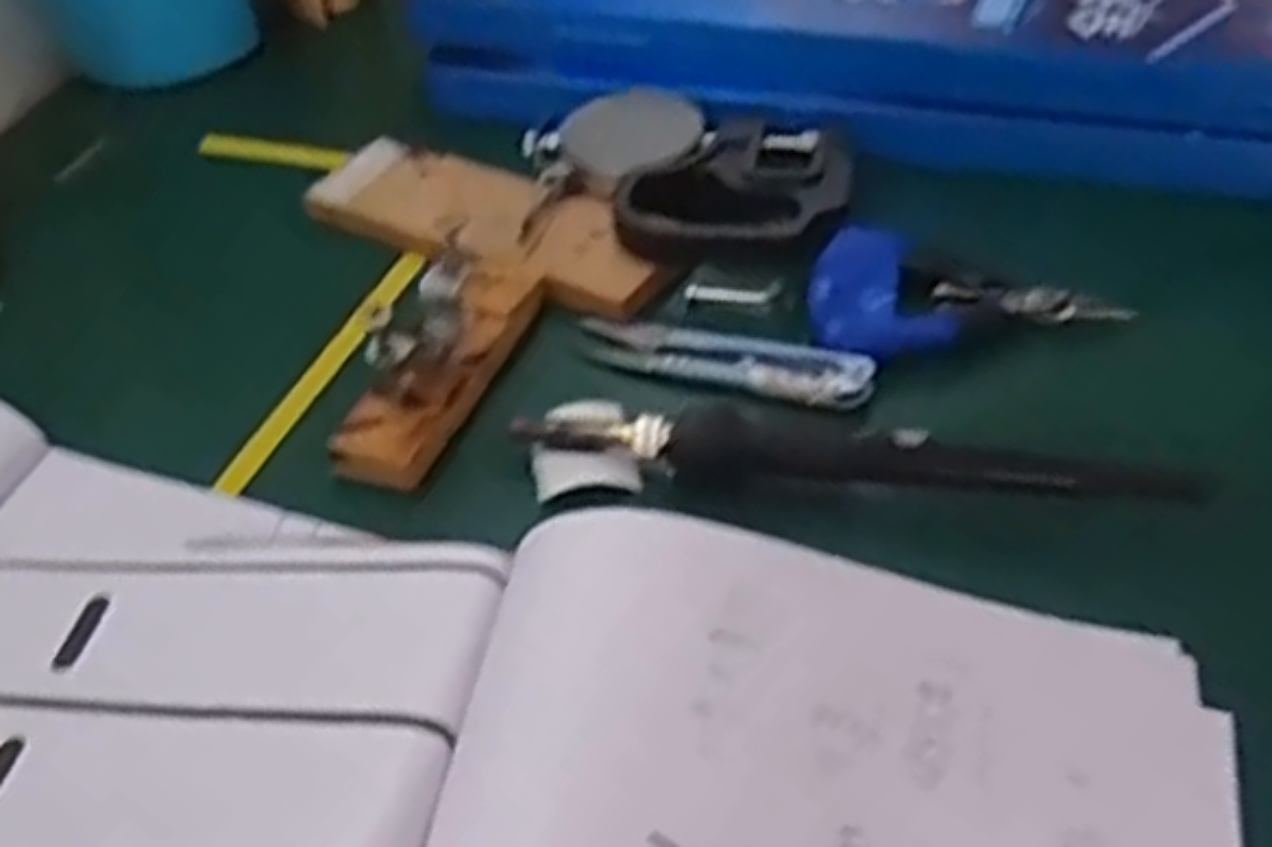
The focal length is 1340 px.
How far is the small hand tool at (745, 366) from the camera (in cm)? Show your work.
Opposite edges: (581, 336), (876, 389)
Real span across the line of sight: about 9.9 cm
Span in pixels = sqrt((876 - 581)^2 + (389 - 336)^2) = 300 px
Distance from the camera = focal length * real span / span in pixels = 1340 * 9.9 / 300 = 44.2 cm
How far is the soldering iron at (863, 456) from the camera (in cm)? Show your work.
Opposite edges: (518, 443), (1195, 474)
Real span across the line of sight: about 20.1 cm
Span in pixels = sqrt((1195 - 518)^2 + (474 - 443)^2) = 678 px
Distance from the camera = focal length * real span / span in pixels = 1340 * 20.1 / 678 = 39.7 cm
